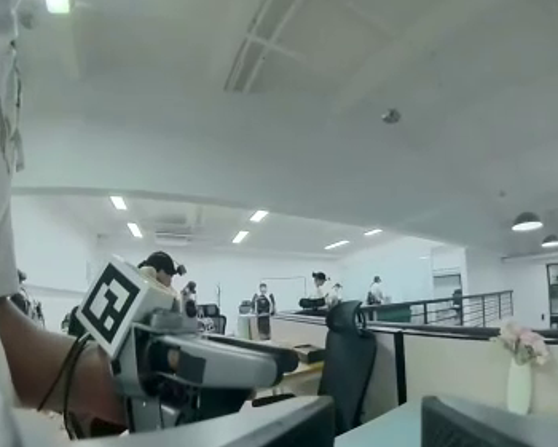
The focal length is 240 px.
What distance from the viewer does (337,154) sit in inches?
116.27

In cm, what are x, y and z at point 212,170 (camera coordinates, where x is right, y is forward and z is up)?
(-65.7, 253.0, 52.4)

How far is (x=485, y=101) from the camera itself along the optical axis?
2.11 meters

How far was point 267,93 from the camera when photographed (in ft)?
9.28

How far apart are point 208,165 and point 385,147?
7.494 ft

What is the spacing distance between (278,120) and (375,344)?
2.62m

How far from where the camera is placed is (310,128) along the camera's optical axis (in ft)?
9.53

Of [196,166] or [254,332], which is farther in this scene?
[196,166]

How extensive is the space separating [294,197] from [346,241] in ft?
11.99

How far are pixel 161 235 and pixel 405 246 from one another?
236.53 inches

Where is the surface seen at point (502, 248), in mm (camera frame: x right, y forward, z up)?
(5461, 4188, -368)

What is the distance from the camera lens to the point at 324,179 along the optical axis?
2862mm

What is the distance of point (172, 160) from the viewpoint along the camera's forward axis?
2.43m

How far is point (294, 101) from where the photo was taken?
2.90 meters

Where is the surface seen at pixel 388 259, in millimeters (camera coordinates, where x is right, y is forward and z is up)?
(2635, 5412, -834)

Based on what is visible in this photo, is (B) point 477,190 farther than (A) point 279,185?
Yes

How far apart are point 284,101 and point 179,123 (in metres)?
1.17

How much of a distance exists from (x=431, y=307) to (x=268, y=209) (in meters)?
3.38

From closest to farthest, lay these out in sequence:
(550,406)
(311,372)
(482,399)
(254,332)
(550,406) → (482,399) → (311,372) → (254,332)

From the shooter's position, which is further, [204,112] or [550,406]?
[204,112]

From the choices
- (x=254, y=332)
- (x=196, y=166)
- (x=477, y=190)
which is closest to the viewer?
(x=254, y=332)

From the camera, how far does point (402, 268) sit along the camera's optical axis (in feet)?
16.77

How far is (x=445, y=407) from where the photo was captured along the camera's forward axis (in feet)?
0.18
